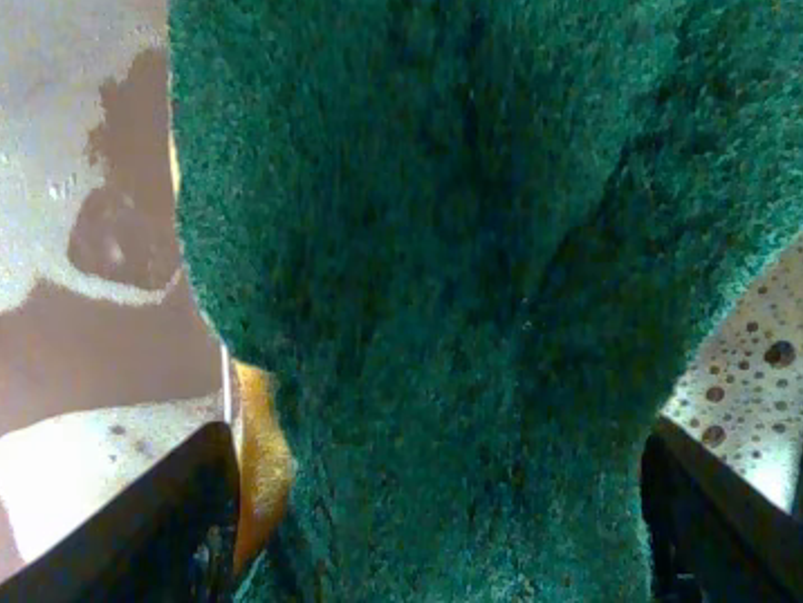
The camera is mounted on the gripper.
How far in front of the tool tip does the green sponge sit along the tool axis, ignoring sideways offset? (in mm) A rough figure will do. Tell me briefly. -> Something like 23 millimetres.
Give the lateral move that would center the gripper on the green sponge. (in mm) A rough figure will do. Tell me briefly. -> 12 millimetres right, approximately.
